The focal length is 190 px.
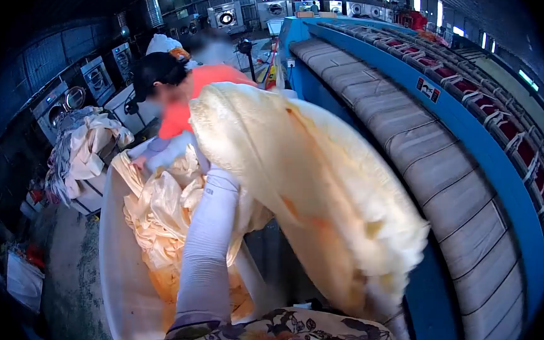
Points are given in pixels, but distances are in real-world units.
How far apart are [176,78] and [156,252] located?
0.926 metres

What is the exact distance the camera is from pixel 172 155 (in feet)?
3.822

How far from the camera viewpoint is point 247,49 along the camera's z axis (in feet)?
5.689

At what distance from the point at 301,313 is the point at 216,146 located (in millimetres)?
302

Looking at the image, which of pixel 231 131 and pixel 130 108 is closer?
pixel 231 131

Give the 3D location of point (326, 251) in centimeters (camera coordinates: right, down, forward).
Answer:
(10.3, 15.3, 33.0)

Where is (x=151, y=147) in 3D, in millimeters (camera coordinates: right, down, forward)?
(-720, -136, 989)

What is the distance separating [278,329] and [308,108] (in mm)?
384

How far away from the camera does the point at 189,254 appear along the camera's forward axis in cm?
28.1

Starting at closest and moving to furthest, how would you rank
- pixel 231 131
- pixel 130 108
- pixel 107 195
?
pixel 231 131 < pixel 130 108 < pixel 107 195

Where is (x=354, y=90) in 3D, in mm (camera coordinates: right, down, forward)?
(455, -444, 939)

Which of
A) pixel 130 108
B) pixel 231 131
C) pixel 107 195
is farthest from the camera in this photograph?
pixel 107 195

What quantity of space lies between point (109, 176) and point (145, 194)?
33.4 centimetres

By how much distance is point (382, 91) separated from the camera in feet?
2.813

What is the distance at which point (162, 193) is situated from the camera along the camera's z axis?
947 millimetres

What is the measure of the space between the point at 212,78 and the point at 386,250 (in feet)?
2.629

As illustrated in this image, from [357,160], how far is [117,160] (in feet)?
4.634

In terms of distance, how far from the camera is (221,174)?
0.329 meters

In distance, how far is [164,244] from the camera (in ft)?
2.902

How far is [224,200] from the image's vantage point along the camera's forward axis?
0.318m

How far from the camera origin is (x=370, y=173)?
0.275 metres
